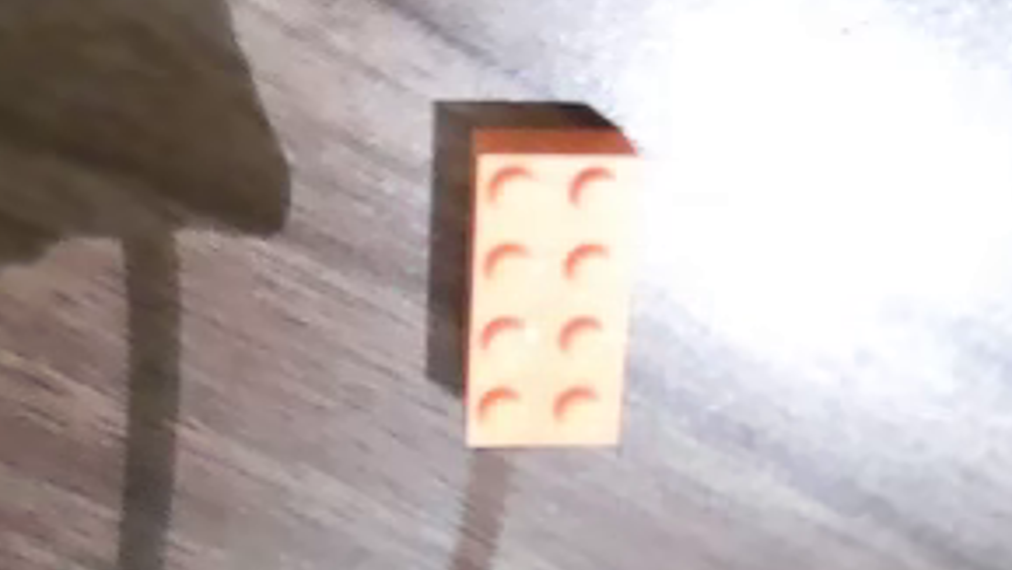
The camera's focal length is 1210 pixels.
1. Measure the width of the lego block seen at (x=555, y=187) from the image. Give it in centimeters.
1.7 centimeters or so.
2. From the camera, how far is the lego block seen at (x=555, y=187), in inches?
4.9 inches.
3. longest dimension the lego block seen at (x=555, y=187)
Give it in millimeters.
It's about 35 millimeters long.
